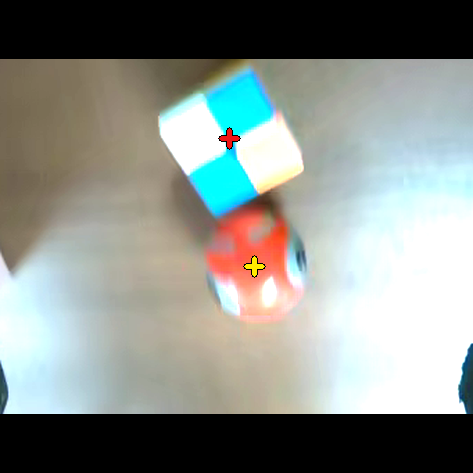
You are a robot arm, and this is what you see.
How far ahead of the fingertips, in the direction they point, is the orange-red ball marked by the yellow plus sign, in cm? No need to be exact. About 13 centimeters.
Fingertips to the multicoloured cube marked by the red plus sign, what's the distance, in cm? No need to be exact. About 13 centimeters.
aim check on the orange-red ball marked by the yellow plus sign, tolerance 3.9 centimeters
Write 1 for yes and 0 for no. 0
